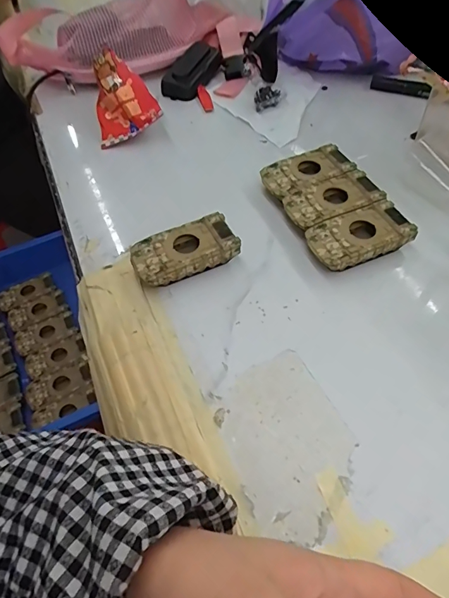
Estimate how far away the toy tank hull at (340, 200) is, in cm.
42.8
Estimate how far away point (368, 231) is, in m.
0.387
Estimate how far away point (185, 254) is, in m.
0.383
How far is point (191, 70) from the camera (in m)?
0.582
